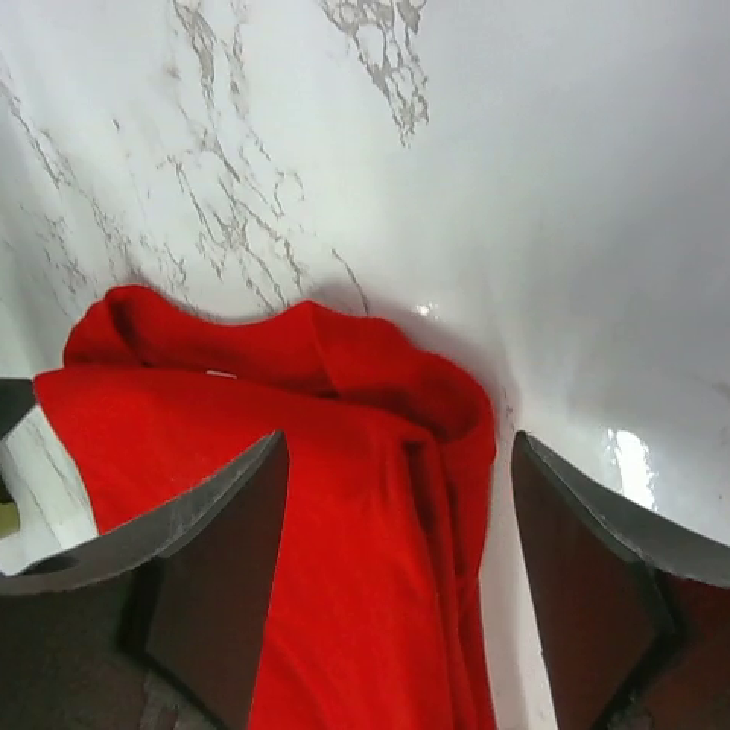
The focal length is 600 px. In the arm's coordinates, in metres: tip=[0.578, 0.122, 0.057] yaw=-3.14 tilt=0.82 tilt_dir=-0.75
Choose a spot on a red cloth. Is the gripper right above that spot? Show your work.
Red cloth: at (373, 637)
Going straight down, the gripper lands at: (456, 414)
Gap right in the picture ≈ -0.020 m
Gap up in the picture ≈ -0.081 m
Picture right, in the arm's axes = (cos(yaw), sin(yaw)) = (cos(-3.14), sin(-3.14)) = (-1.000, -0.002)
Picture up, in the arm's axes = (-sin(yaw), cos(yaw)) = (0.002, -1.000)
Move = gap right * picture right + gap up * picture up = -0.020 * (-1.000, -0.002) + (-0.081) * (0.002, -1.000) = (0.020, 0.081) m
New position = tip + move = (0.578, 0.122) + (0.020, 0.081) = (0.598, 0.203) m
Length of the move = sqrt(0.020^2 + 0.081^2) = 0.083 m
Lined up (within 0.02 m)? 0.083 >= 0.02, so no
